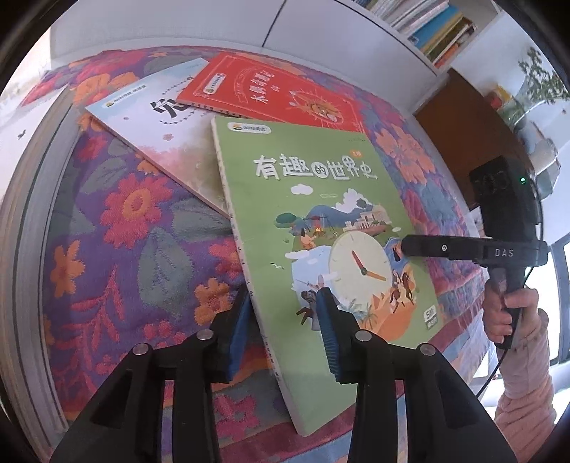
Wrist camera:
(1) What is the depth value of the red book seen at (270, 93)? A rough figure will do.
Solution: 20 centimeters.
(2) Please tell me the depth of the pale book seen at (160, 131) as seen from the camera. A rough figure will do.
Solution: 13 centimeters.
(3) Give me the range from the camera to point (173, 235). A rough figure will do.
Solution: 11 centimeters.
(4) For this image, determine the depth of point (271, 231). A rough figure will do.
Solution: 13 centimeters.
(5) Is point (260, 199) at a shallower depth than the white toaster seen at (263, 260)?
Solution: This photo doesn't show any white toaster.
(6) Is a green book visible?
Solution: Yep.
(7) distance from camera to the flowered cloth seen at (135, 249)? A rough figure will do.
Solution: 10 centimeters.
